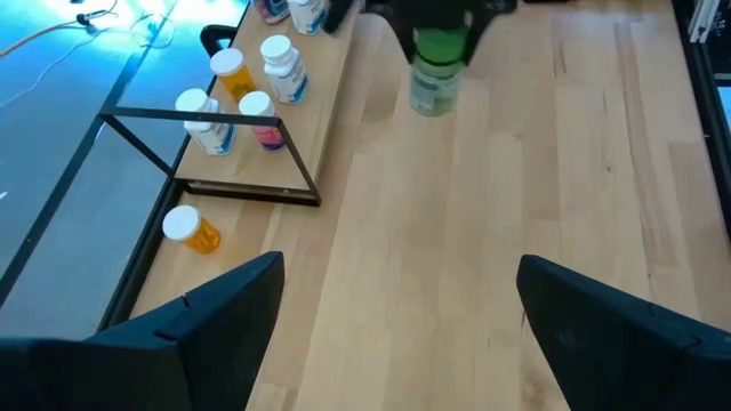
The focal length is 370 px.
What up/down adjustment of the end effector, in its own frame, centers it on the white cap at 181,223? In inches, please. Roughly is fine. down 4 in
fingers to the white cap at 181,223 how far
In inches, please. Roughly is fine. 16 in
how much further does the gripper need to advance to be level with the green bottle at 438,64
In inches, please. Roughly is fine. 10 in
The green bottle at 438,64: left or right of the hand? right
